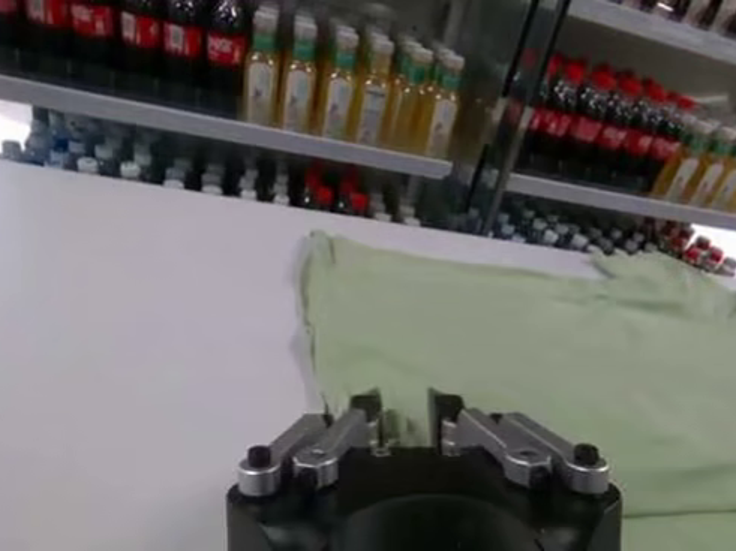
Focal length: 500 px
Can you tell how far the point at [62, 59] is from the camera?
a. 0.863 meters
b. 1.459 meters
a.
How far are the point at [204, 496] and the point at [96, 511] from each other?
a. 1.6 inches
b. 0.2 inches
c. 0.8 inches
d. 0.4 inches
a.
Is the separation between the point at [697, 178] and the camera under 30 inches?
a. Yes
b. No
b.
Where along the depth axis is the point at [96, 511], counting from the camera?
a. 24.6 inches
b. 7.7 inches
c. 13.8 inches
b.
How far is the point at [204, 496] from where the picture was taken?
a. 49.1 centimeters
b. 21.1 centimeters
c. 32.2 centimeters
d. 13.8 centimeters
b.
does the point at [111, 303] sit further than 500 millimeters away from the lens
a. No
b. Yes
a.
